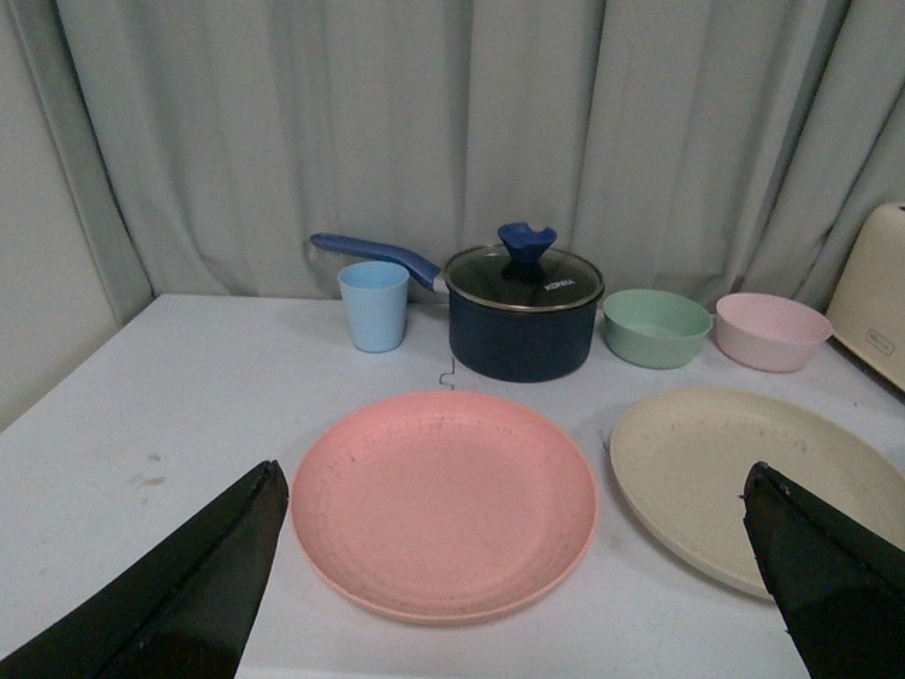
Q: How far to the left or right of where the gripper is pointing is the beige plate at (686,446)? Measure in centimeters.
A: Right by 20 centimeters.
Q: Fingertips to the pink plate at (444,505), what's the distance? Measure in centimeters.
A: Roughly 35 centimeters.
Q: If we only count the gripper's forward direction, how far is the beige plate at (686,446) from the fingertips? Measure in centimeters.
A: Roughly 31 centimeters.
